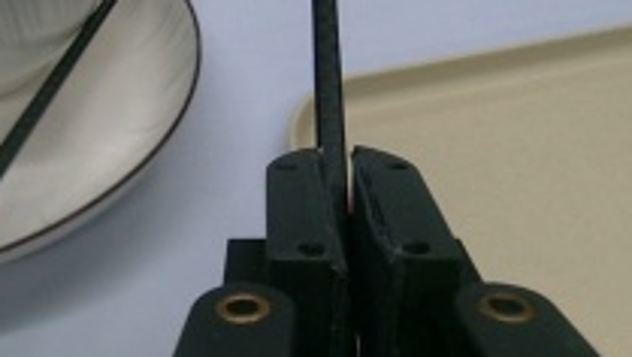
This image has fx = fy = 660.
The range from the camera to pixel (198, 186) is 23 centimeters.
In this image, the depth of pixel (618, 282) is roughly 22 centimeters.
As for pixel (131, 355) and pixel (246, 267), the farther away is pixel (131, 355).
